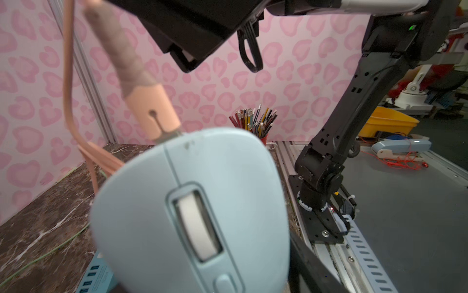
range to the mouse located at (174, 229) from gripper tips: 54 mm
